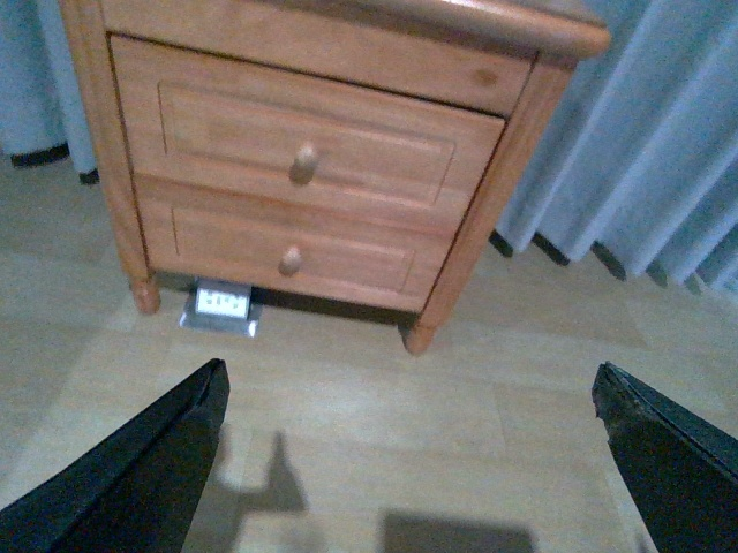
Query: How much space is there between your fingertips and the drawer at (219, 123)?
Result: about 0.415 m
